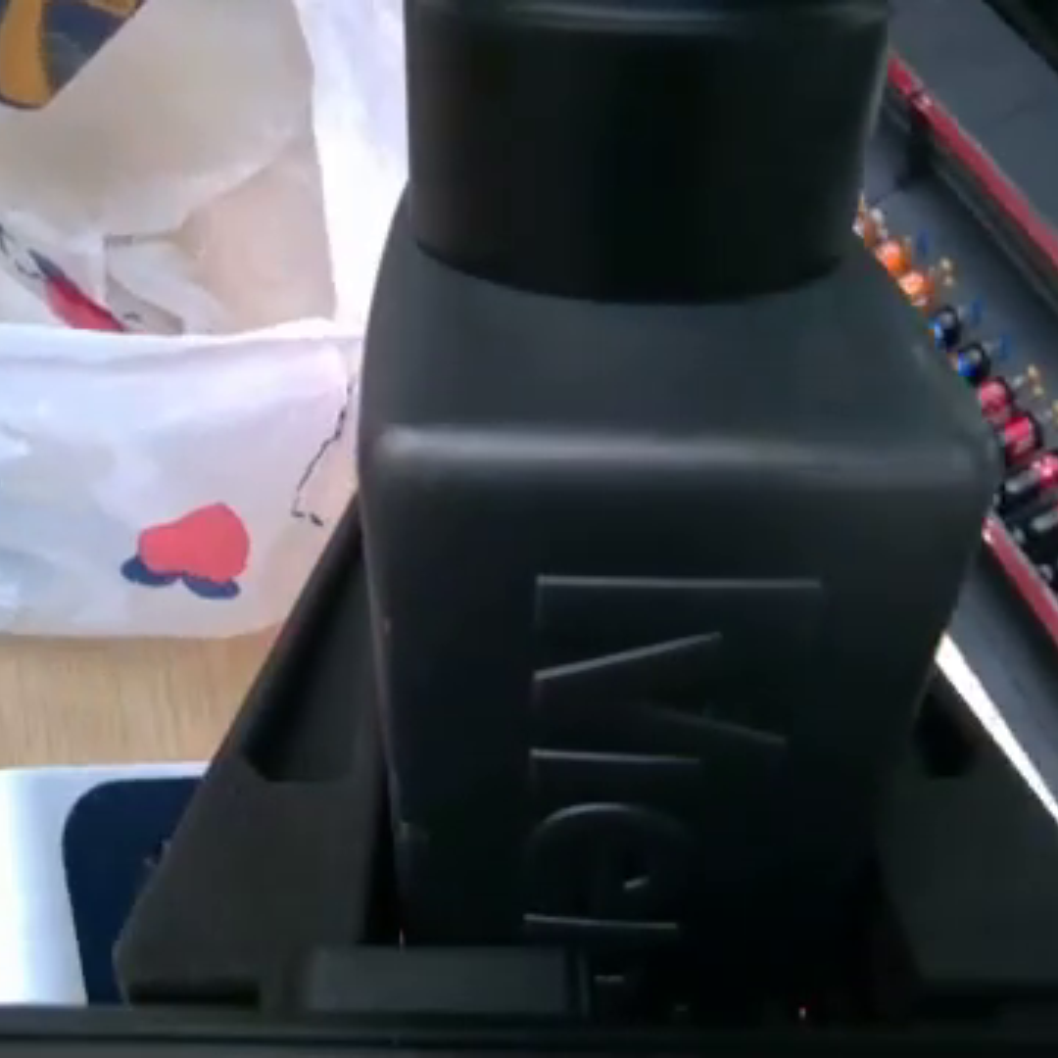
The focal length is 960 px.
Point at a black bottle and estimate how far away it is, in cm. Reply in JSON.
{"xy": [677, 442], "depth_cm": 5.4}
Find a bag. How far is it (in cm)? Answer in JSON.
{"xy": [121, 230], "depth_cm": 34.7}
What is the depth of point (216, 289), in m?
0.38
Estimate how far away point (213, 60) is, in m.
0.35
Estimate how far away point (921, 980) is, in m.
0.07
